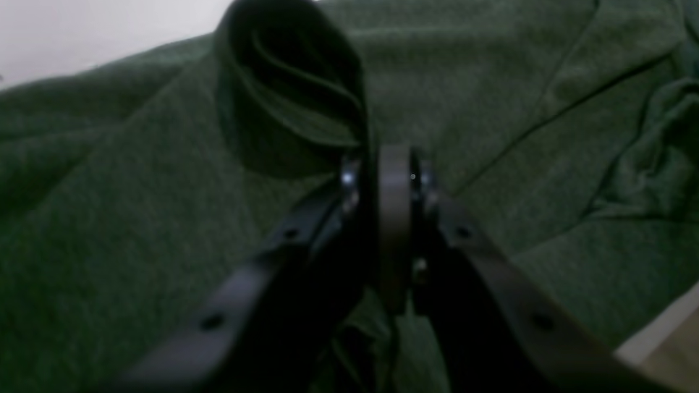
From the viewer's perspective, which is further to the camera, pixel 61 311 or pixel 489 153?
pixel 489 153

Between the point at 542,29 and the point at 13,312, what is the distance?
23.1 cm

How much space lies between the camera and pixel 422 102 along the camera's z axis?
0.538 ft

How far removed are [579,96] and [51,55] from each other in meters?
0.221

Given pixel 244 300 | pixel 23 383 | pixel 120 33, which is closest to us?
pixel 244 300

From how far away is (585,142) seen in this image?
0.177 m

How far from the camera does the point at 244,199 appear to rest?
138 millimetres

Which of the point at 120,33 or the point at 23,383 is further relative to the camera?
the point at 120,33

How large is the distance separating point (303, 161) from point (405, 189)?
0.056 m

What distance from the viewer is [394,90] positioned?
0.163 metres

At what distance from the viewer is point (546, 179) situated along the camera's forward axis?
16.8cm

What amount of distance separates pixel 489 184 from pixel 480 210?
12 millimetres

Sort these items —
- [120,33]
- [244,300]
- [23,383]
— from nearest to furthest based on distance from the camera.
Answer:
[244,300] < [23,383] < [120,33]

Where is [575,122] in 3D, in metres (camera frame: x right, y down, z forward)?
(0.108, -0.035, 0.178)

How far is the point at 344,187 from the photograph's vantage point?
0.329 feet

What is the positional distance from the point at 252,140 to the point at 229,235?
0.034 m

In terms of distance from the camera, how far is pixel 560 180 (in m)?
0.169

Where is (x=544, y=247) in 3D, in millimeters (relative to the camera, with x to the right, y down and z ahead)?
(82, 21, 160)

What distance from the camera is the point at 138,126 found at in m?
0.136

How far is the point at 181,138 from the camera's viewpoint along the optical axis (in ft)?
0.452

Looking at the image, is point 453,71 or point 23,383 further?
point 453,71

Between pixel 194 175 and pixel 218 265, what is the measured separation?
3.1cm

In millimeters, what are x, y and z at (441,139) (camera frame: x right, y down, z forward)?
(39, -24, 162)
